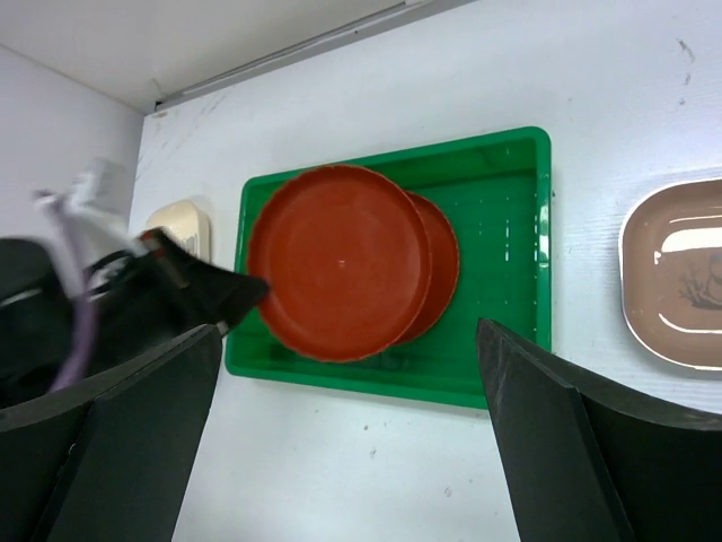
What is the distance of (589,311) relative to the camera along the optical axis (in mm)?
395

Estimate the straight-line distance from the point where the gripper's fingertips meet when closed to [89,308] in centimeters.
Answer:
18.7

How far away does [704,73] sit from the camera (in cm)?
37.7

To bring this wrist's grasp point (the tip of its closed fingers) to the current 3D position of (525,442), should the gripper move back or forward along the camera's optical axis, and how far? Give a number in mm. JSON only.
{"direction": "back", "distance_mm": 44}

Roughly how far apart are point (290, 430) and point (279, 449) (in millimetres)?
30

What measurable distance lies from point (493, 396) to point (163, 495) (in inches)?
3.60

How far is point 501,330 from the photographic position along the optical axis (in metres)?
0.128

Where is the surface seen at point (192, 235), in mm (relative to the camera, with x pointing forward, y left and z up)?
(679, 261, 59)

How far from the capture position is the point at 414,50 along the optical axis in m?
0.538

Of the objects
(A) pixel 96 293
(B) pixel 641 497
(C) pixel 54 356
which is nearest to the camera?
(B) pixel 641 497

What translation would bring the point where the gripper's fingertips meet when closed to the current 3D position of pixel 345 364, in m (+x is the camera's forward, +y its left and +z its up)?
(0.369, 0.015, -0.085)

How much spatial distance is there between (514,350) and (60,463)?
0.317ft

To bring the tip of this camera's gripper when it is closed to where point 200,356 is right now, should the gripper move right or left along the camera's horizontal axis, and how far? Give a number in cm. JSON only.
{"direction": "left", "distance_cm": 4.3}

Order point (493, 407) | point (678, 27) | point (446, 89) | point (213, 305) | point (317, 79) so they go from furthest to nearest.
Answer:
point (317, 79)
point (446, 89)
point (678, 27)
point (213, 305)
point (493, 407)

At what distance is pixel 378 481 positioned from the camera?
0.476 m

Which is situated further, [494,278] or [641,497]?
[494,278]

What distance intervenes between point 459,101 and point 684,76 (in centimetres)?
20.6

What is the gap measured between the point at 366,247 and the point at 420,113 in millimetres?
210

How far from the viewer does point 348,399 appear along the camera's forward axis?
511 mm

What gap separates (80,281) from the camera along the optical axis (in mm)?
246

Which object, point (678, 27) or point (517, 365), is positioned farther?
point (678, 27)

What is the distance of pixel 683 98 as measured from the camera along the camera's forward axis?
383mm

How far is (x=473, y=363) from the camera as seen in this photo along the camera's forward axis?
43.9 cm

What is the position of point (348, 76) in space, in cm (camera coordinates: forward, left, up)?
(58.7, 2.0, 26.2)

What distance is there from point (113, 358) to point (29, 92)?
0.695m

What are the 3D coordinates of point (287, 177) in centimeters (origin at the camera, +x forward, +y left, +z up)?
(53.5, 9.1, 11.6)

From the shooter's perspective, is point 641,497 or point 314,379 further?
point 314,379
